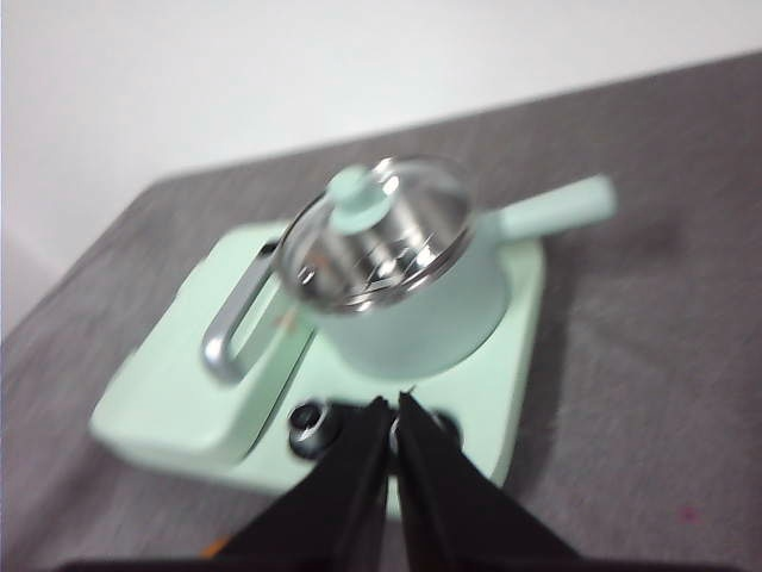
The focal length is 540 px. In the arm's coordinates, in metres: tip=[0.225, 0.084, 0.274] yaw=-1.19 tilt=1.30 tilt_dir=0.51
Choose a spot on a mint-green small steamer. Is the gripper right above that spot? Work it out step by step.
Mint-green small steamer: pixel (417, 304)
Where the gripper would land: below the image
Error right in the image: about -0.037 m
Error up in the image: about 0.182 m
Image right, in the arm's axes = (cos(yaw), sin(yaw)) = (cos(-1.19), sin(-1.19)) = (0.372, -0.928)
Image up, in the arm's axes = (-sin(yaw), cos(yaw)) = (0.928, 0.372)
Move = error right * image right + error up * image up = -0.037 * (0.372, -0.928) + 0.182 * (0.928, 0.372) = (0.155, 0.102) m
New position = tip + move = (0.225, 0.084) + (0.155, 0.102) = (0.380, 0.186) m
Length of the move = sqrt(0.155^2 + 0.102^2) = 0.186 m
Lined up (within 0.02 m)? 0.186 >= 0.02, so no
